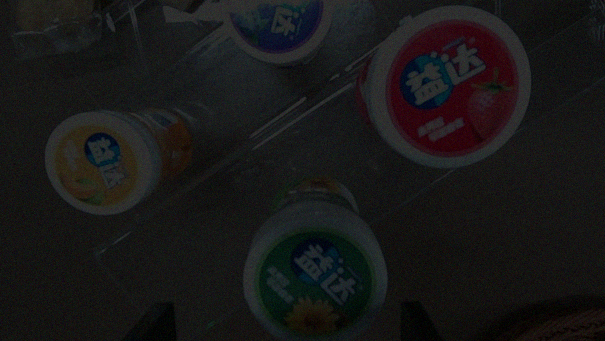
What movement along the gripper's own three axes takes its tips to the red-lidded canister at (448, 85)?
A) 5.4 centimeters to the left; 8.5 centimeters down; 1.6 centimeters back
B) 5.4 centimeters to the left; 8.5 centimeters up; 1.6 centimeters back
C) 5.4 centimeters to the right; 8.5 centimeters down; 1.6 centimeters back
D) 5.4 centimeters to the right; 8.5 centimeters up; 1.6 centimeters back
D
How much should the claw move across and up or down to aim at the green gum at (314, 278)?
0.9 centimeters to the right; 1.6 centimeters up
